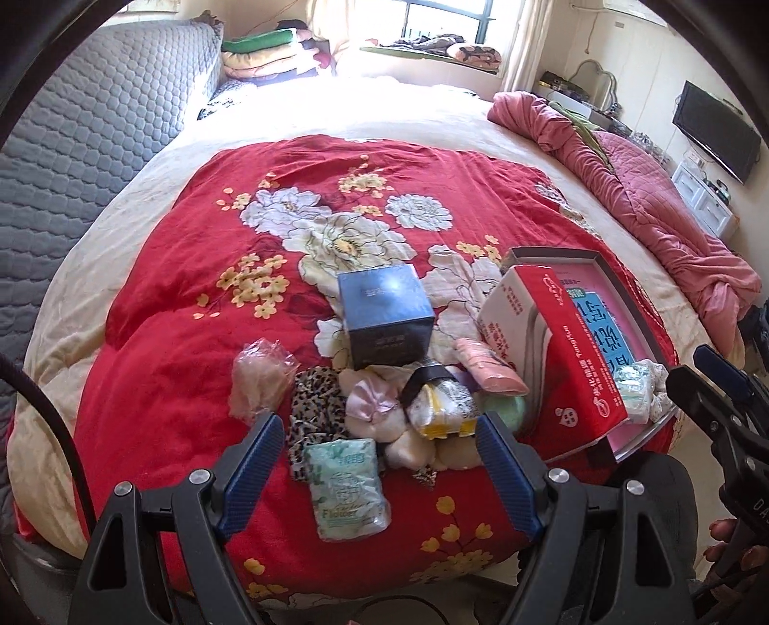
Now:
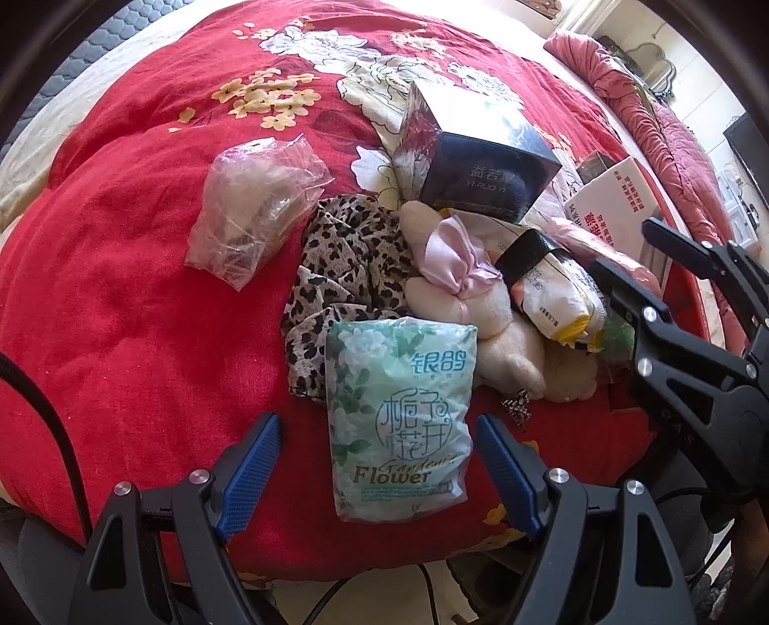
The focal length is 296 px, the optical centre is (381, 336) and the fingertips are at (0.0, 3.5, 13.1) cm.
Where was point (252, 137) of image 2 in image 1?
[251, 326]
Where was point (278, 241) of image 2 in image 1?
[277, 402]
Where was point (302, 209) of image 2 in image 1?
[287, 383]
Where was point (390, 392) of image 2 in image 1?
[331, 474]
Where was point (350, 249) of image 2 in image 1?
[314, 404]
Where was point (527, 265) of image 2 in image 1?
[413, 394]
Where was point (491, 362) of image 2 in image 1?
[391, 454]
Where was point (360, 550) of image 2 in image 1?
[341, 565]
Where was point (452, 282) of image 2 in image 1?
[364, 417]
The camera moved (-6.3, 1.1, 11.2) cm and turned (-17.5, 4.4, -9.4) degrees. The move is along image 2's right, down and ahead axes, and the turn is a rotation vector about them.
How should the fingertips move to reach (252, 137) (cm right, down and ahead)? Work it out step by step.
In image 1: (251, 326)
Lens distortion: too large to triangulate
Depth by eye ≈ 14.6 cm
Right of the camera ≈ -8.4 cm
Down from the camera ≈ -12.9 cm
Offset = (right, down, depth) - fingertips = (-8.4, -12.9, 14.6) - (0.0, 3.5, 13.1) = (-8.4, -16.4, 1.5) cm
Between the fingers? no
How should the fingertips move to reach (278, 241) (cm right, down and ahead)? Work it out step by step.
In image 1: (277, 402)
Lens distortion: too large to triangulate
Depth by eye ≈ 11.7 cm
Right of the camera ≈ -4.5 cm
Down from the camera ≈ -4.1 cm
Offset = (right, down, depth) - fingertips = (-4.5, -4.1, 11.7) - (0.0, 3.5, 13.1) = (-4.5, -7.6, -1.4) cm
Between the fingers? no
